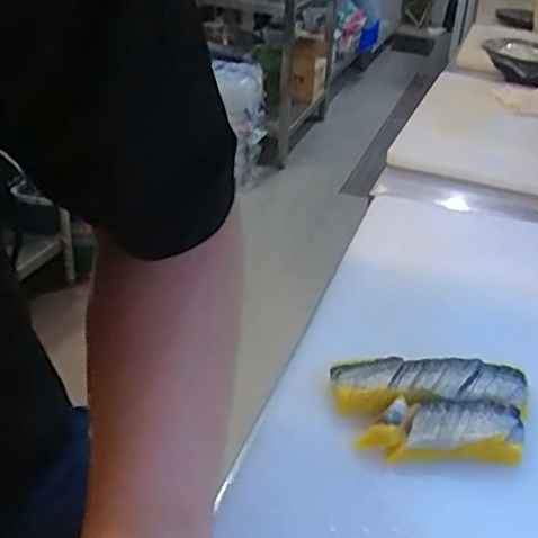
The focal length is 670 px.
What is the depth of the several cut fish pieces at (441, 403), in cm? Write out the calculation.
Endpoints: (333, 403), (526, 408)
Physical size ≈ 14.5 cm
Size in the image = √((526 - 333)² + (408 - 403)²) = 193 px
Distance = focal length × physical size / size in the image = 670 × 14.5 / 193 = 50.3 cm
